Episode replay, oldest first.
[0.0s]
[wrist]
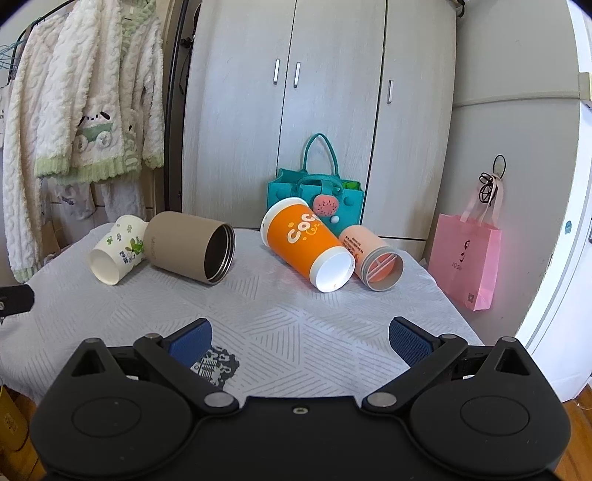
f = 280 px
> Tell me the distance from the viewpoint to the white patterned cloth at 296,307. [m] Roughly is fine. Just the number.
0.30
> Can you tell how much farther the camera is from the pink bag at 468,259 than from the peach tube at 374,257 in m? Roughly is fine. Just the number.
0.43
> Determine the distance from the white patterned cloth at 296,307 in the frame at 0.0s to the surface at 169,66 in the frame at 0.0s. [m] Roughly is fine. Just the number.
1.08
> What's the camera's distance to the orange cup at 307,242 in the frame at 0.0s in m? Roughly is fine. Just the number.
0.33
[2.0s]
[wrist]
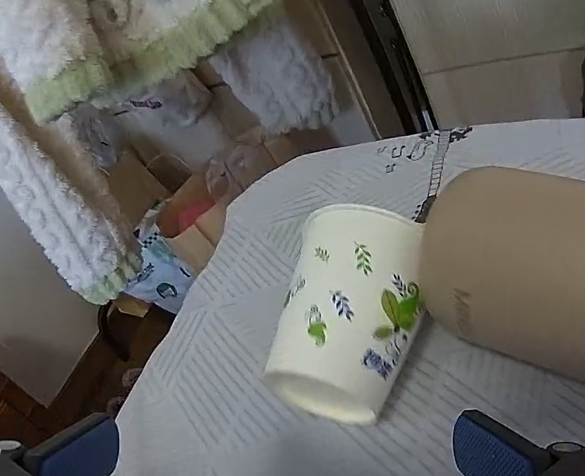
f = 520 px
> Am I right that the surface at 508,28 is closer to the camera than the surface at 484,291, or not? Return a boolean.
false
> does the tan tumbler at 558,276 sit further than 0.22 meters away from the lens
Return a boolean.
false
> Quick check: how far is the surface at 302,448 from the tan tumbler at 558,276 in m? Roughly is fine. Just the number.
0.14
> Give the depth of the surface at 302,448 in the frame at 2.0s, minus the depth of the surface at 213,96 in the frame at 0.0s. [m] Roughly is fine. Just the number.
-0.58
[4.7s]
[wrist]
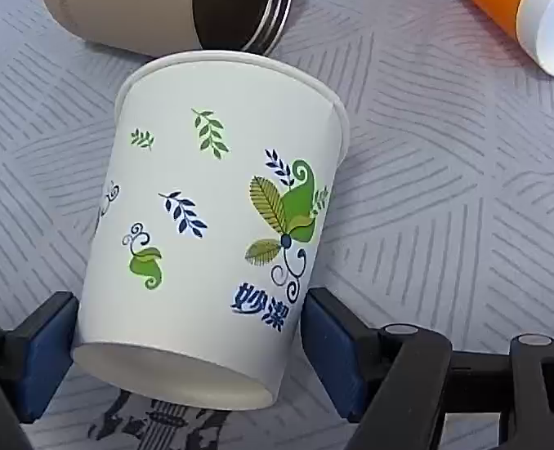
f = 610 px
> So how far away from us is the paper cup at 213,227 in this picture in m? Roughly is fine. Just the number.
0.12
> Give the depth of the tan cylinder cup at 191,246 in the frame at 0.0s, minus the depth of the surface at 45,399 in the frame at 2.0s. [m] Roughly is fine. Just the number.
-0.98
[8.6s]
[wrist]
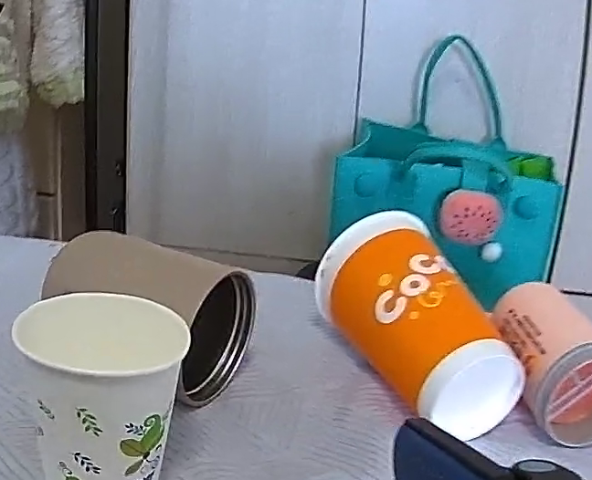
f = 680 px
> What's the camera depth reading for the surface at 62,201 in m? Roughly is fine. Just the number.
1.20
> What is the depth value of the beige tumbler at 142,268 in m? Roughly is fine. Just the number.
0.34
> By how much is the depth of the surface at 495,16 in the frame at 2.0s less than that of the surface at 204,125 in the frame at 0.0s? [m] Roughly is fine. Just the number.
0.11
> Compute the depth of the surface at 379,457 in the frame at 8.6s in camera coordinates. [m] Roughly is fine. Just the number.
0.32
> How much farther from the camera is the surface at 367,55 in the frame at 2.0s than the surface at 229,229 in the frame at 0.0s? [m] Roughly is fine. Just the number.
0.74
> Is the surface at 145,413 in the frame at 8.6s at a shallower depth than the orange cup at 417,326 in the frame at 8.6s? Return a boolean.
true
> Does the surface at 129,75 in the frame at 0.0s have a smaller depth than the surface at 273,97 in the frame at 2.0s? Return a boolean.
true
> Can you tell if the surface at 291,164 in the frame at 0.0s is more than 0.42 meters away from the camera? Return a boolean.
true
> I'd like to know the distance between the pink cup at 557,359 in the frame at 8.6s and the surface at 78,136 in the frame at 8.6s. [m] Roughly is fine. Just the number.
1.05
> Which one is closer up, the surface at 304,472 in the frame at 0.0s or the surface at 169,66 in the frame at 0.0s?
surface at 304,472 in the frame at 0.0s
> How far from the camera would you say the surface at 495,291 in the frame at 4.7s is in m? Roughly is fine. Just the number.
0.17
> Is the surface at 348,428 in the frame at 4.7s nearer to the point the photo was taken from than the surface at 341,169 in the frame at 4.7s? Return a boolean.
true
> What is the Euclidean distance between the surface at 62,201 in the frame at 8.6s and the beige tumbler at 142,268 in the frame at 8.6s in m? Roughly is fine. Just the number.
0.93
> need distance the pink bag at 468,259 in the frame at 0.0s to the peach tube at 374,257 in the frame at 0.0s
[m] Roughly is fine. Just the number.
0.62
